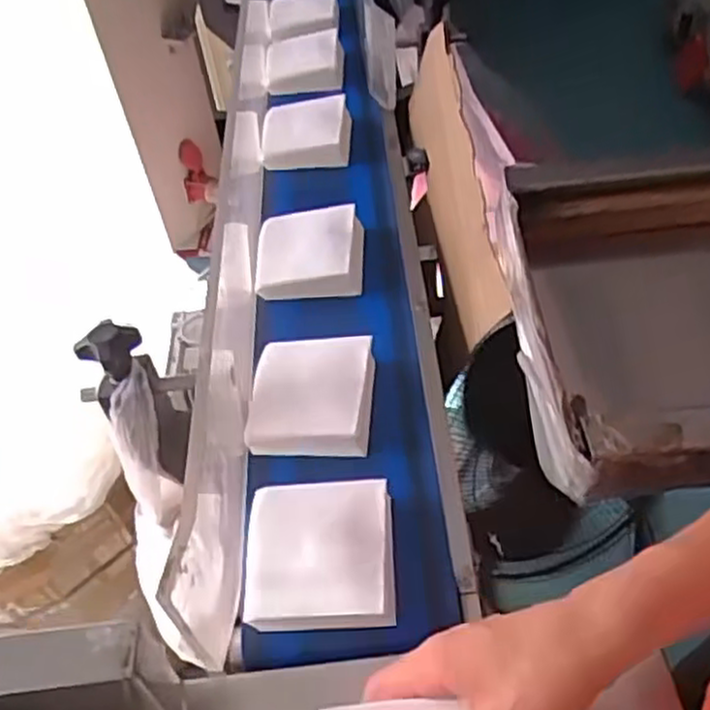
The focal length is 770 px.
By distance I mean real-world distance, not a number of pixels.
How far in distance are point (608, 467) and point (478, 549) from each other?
34.69 inches

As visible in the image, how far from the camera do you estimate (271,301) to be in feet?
2.366

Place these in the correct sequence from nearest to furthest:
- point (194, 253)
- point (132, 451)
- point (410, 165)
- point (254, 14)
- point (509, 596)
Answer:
point (132, 451)
point (410, 165)
point (254, 14)
point (509, 596)
point (194, 253)

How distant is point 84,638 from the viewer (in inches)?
16.16

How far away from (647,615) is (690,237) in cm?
44.3

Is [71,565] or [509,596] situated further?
[509,596]

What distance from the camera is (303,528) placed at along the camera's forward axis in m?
0.519

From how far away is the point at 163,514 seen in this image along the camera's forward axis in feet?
2.246

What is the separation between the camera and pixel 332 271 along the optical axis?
701 millimetres

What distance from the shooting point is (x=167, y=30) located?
73.04 inches

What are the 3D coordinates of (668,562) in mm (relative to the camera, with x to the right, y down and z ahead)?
(151, 100, 370)

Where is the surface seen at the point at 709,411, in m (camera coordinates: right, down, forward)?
(0.227, 0.036, 0.492)

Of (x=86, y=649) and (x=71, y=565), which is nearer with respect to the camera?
(x=86, y=649)

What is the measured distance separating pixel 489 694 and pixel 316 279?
0.429 m

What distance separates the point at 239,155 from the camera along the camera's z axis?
0.875 meters

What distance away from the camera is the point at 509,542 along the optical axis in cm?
130.0

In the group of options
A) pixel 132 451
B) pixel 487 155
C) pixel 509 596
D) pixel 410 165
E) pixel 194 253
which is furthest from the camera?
pixel 194 253

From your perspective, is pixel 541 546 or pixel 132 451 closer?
pixel 132 451

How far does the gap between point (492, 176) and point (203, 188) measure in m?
0.879

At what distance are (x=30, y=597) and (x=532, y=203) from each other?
2.415ft

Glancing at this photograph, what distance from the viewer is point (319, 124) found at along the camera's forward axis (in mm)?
877

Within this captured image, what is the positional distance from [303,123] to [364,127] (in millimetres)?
86

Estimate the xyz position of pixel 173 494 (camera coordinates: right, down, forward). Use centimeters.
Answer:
(-15.9, 12.2, 67.2)
